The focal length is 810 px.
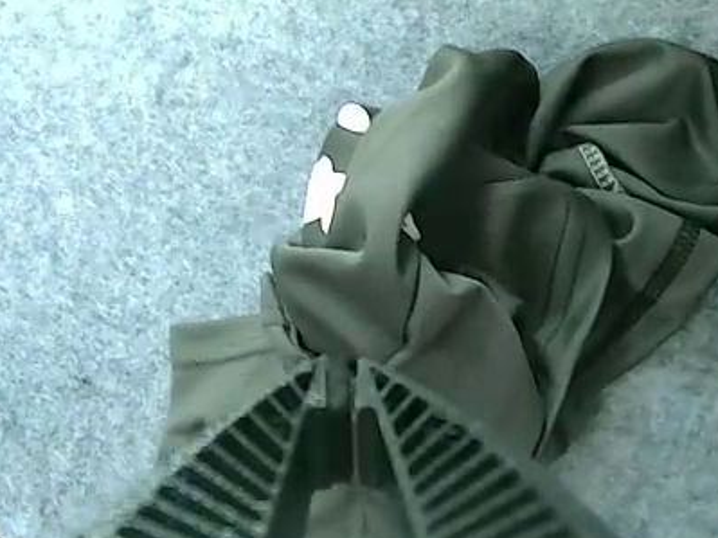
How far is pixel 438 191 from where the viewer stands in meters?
0.24

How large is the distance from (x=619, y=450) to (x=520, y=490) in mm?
208

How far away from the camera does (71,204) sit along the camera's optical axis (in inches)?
14.63

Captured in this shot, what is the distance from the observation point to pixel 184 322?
34.3cm

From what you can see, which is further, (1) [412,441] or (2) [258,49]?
(2) [258,49]

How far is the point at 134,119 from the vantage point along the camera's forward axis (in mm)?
366

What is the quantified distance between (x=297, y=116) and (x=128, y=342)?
121 mm

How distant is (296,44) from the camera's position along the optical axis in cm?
34.5

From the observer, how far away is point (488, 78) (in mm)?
253

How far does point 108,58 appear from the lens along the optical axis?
37.3 cm

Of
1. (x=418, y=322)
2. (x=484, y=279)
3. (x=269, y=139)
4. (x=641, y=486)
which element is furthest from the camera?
(x=269, y=139)

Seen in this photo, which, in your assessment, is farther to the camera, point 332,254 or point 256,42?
point 256,42

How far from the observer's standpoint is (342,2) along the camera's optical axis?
1.115 ft

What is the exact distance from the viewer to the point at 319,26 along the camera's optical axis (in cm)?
34.3

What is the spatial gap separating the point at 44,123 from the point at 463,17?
19.8 centimetres

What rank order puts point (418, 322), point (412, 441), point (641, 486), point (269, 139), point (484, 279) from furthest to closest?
point (269, 139) → point (641, 486) → point (484, 279) → point (418, 322) → point (412, 441)

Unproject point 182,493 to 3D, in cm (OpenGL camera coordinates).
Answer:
(-2.1, -2.7, -10.0)

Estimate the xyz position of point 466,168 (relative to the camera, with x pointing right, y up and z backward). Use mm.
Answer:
(33, 31, -249)

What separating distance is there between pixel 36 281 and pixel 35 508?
0.10m

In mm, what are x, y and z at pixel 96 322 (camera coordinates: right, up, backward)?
(-114, -23, -361)

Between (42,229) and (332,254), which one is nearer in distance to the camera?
(332,254)

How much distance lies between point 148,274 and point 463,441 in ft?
0.88

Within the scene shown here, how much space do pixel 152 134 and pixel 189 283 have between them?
0.230 feet
